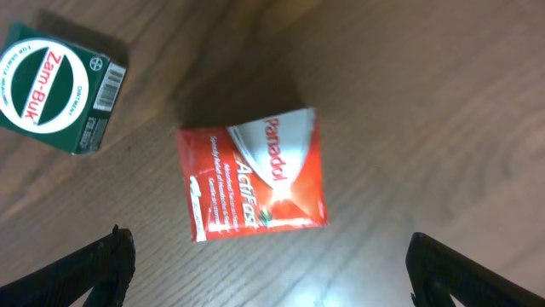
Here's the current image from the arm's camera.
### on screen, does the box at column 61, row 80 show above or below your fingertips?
The box at column 61, row 80 appears above the fingertips in the image.

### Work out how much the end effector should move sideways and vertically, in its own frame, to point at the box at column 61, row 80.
The in-plane displacement from the gripper axis to the box at column 61, row 80 amounts to 12.5 cm left and 4.2 cm up.

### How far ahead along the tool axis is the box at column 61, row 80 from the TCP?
It's 9.4 cm.

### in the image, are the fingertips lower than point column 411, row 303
No.

